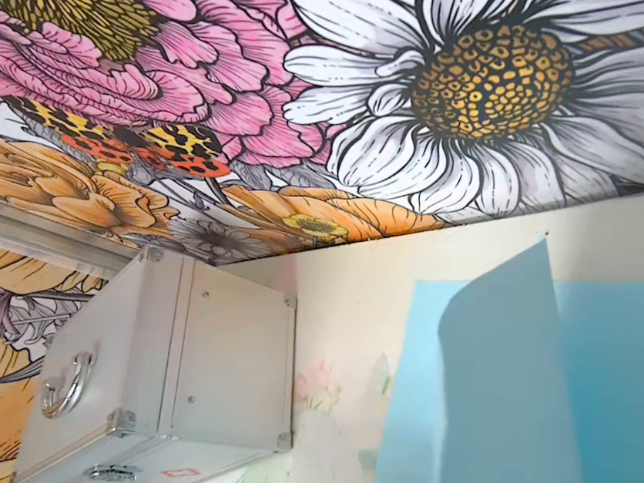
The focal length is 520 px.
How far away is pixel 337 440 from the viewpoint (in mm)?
467

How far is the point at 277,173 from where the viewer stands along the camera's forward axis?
44.5cm

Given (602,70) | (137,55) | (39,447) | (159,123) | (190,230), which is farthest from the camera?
(190,230)

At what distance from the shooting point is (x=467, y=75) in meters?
0.27

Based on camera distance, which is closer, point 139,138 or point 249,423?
point 139,138

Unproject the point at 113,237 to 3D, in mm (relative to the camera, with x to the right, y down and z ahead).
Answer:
(-255, -2, 745)

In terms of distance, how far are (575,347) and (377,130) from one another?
18.6cm

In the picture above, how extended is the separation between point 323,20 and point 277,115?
101mm

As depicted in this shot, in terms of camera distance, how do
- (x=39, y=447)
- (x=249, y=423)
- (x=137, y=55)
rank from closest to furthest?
(x=137, y=55)
(x=249, y=423)
(x=39, y=447)

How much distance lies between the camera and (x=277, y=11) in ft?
0.89

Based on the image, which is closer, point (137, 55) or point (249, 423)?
point (137, 55)

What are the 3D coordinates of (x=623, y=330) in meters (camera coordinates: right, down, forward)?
(0.186, 0.051, 0.286)

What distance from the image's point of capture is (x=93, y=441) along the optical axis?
0.46 m

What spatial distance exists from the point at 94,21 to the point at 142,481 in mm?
438

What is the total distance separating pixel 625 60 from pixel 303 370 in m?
0.41

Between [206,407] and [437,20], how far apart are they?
36.7cm

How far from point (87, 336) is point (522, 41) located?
47.4 centimetres

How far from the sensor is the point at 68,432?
1.656 ft

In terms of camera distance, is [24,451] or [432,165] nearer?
[432,165]

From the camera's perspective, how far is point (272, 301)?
567 millimetres

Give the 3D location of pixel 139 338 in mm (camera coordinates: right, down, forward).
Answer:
(-143, 76, 470)

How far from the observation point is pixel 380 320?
0.47 meters

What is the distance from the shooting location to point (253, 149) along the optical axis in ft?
1.36
